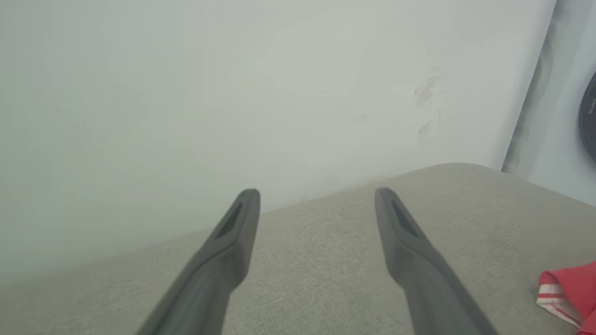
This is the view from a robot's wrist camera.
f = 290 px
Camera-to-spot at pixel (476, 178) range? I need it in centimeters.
~47.8cm

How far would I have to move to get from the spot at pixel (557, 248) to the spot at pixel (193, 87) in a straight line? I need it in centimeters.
~51.3cm

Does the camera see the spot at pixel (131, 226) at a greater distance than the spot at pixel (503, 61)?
No

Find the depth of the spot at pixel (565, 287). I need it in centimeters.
~21.4cm

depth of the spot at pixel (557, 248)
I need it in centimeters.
~29.7cm

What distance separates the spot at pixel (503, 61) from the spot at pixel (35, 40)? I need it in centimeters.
~97.5cm

